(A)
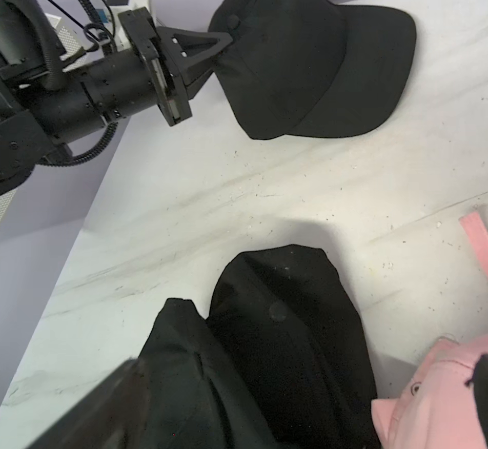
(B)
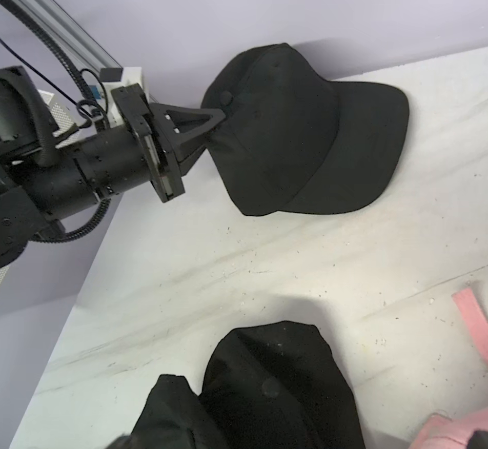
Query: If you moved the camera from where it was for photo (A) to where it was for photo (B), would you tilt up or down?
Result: up
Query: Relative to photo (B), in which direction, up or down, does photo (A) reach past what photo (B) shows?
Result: down
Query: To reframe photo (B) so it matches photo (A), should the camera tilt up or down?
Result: down
